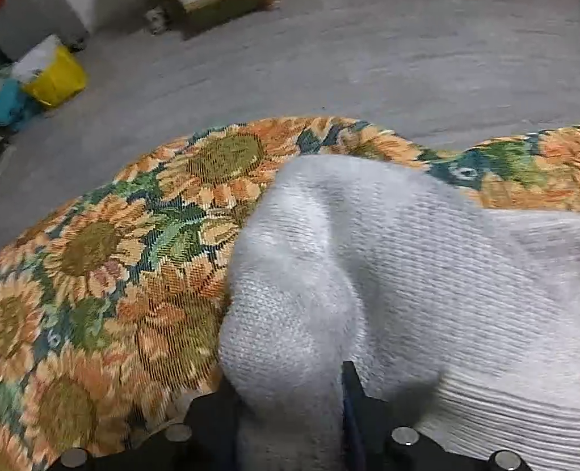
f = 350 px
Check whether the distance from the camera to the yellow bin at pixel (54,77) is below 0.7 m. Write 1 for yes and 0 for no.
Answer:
0
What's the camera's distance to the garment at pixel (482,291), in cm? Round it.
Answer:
11 cm
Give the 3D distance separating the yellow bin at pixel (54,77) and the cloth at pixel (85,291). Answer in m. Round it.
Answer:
1.77 m
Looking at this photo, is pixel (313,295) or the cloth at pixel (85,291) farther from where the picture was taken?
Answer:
the cloth at pixel (85,291)
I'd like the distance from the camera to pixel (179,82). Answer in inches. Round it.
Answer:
51 in
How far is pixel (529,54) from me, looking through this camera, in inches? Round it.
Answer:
42 in
